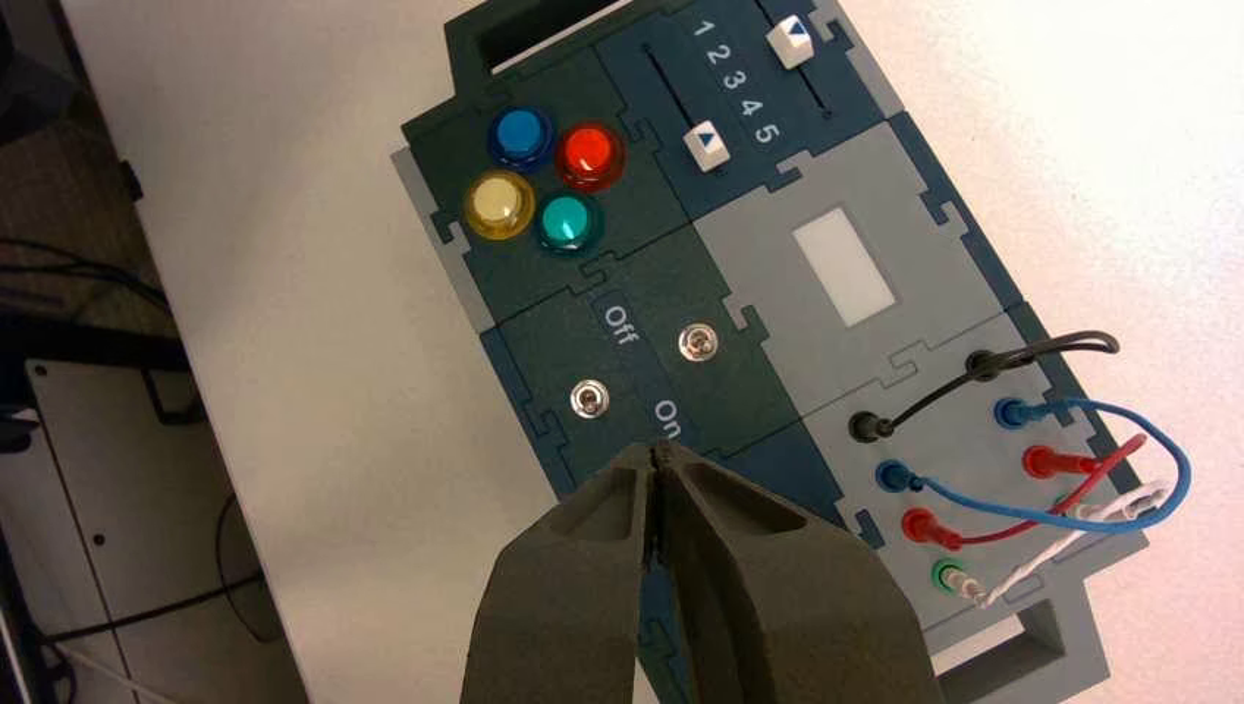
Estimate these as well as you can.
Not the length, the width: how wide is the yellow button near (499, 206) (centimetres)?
3.2 cm or so.
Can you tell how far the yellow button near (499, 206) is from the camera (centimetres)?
I'd say 27.8 cm.
